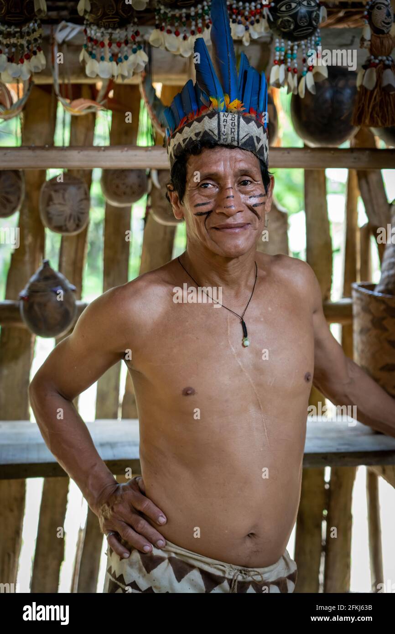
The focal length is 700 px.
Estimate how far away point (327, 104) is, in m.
2.494
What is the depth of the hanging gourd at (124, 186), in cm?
269.5
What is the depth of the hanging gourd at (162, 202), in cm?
276.0
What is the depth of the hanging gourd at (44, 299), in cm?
269.5
